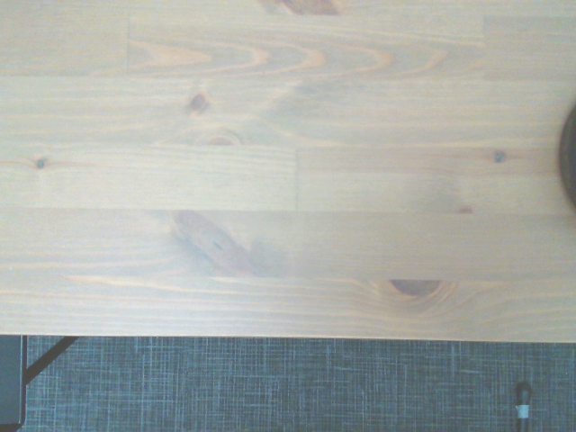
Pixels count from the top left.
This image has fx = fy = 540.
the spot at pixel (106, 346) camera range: 113.0 centimeters
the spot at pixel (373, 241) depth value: 37.7 centimeters
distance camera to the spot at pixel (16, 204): 38.0 centimeters
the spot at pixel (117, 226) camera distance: 37.9 centimeters
